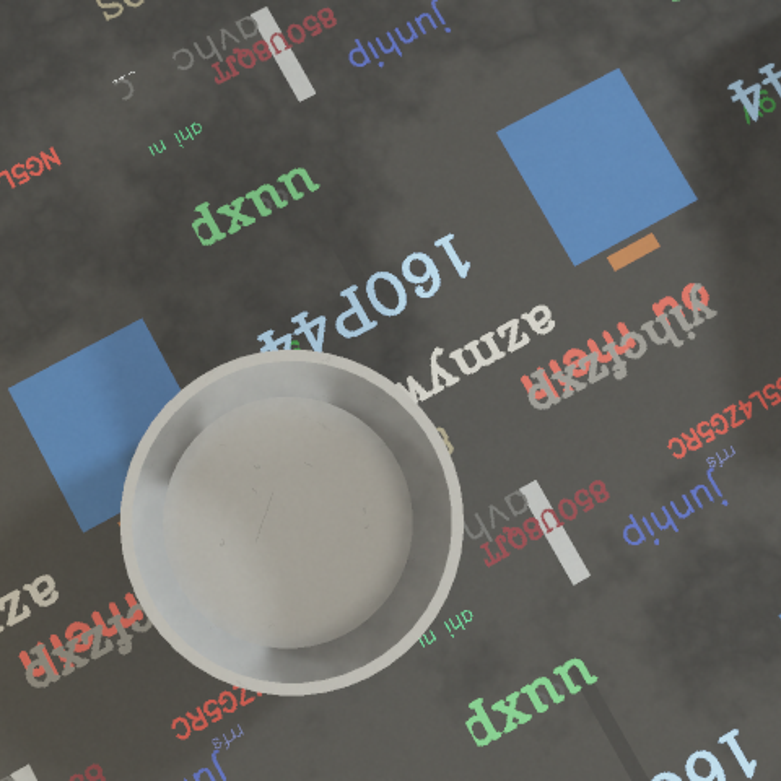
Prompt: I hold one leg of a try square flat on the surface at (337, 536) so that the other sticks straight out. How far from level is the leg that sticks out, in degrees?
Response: 90

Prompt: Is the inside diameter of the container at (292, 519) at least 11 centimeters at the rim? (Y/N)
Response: N

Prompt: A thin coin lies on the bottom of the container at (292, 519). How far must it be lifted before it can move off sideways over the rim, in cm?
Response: 5

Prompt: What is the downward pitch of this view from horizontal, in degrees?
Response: 80

